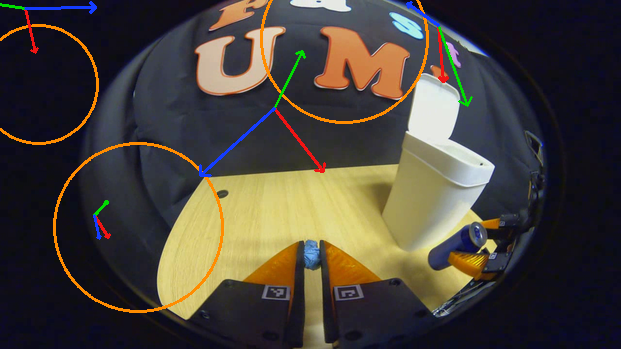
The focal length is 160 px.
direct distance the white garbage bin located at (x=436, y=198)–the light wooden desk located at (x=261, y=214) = 46.4 cm
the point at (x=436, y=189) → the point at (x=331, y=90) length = 46.0 cm
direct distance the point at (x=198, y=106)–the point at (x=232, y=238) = 48.9 cm
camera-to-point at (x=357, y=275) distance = 6.5 cm
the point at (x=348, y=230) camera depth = 41.2 cm
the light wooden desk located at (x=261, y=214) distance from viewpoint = 45.4 cm
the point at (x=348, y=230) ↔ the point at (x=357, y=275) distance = 37.5 cm
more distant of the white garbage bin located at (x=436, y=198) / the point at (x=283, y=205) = the point at (x=283, y=205)
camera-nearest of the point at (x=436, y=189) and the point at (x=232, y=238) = the point at (x=436, y=189)
